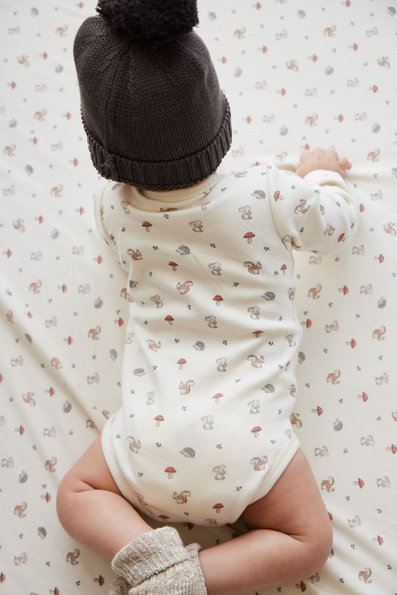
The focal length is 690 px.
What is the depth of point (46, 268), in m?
0.83
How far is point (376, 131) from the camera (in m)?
0.83
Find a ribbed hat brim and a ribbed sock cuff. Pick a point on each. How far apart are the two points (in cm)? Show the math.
Ribbed hat brim: at (162, 169), depth ≈ 60.3 cm
Ribbed sock cuff: at (149, 555), depth ≈ 63.2 cm
Gap in the image plane ≈ 34.9 cm
Depth gap = 63.2 - 60.3 = 2.9 cm
Total distance = √(gap in the image plane² + depth gap²) = √(34.9² + 2.9²) = 35.0 cm
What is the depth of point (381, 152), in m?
0.82
